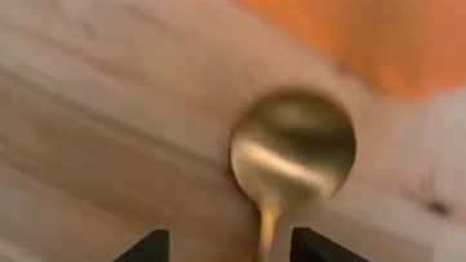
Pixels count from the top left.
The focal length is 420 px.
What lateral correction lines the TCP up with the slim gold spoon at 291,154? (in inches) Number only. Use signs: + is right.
1
